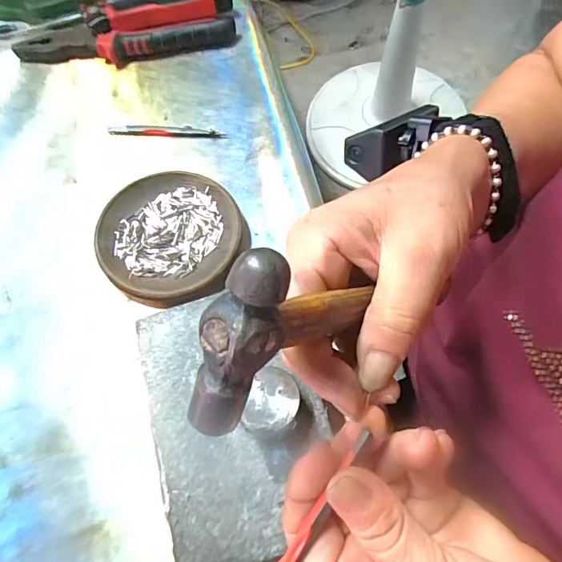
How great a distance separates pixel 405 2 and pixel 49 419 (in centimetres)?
78.1

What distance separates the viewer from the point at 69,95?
17.26 inches

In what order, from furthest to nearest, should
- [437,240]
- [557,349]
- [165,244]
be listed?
[165,244]
[557,349]
[437,240]

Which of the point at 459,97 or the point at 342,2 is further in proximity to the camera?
the point at 342,2

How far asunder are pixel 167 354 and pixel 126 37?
1.098ft

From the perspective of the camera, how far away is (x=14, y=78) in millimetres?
448

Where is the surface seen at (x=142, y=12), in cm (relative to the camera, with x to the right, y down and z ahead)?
(-13.8, -26.9, 45.3)

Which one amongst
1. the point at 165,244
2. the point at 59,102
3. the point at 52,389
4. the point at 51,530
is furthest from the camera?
the point at 59,102

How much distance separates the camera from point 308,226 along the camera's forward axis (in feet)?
0.608

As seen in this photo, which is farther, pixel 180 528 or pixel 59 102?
pixel 59 102

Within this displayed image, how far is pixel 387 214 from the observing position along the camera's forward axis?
0.185 meters

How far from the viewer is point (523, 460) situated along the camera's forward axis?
0.888 ft

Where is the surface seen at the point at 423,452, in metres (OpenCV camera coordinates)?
(0.053, 0.064, 0.169)

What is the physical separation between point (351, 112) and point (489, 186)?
2.932ft

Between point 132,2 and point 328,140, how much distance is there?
1.924ft

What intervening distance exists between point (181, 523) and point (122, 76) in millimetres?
405

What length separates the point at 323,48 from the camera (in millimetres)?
1204

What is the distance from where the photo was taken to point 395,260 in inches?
6.97

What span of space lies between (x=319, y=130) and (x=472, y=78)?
40.6 cm

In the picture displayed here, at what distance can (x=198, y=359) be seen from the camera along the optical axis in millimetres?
273

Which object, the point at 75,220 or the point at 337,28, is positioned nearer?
the point at 75,220

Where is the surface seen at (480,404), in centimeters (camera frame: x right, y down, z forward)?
(13.8, 8.5, 31.2)

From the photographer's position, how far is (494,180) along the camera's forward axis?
0.234 meters
